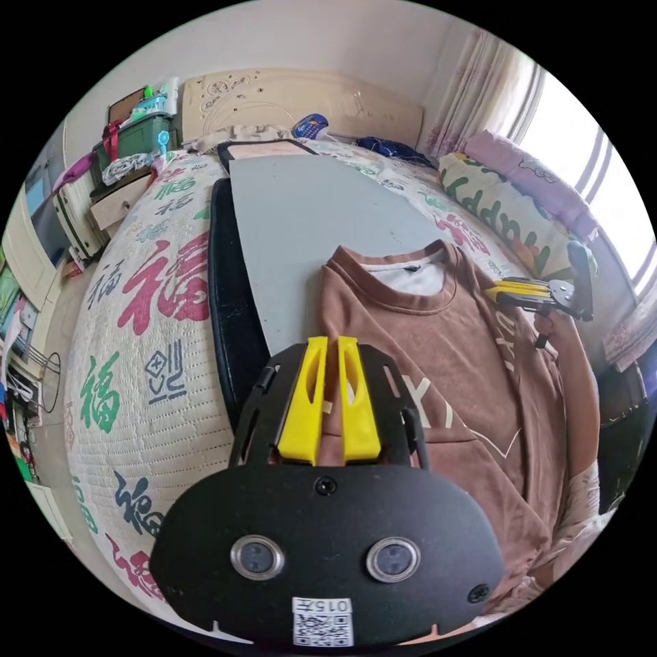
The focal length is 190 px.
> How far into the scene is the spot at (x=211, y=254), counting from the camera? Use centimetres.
29.4
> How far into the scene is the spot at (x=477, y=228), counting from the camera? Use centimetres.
68.3
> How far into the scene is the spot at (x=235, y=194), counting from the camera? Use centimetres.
42.1
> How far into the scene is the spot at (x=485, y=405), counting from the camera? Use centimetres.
22.5
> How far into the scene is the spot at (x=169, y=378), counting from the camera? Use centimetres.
19.5
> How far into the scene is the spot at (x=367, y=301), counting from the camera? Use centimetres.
27.3
